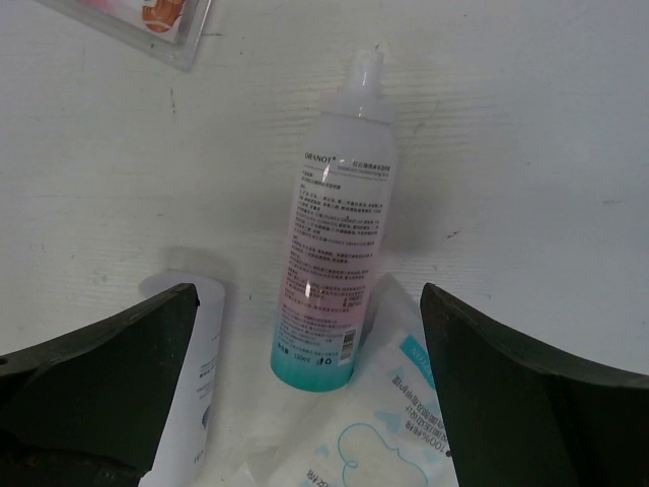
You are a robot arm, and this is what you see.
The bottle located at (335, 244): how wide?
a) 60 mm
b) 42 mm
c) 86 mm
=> b
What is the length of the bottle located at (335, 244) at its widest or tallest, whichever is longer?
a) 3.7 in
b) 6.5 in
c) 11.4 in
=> b
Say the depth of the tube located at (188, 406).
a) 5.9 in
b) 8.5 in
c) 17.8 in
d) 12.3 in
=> b
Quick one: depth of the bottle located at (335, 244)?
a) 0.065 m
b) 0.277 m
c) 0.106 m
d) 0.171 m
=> d
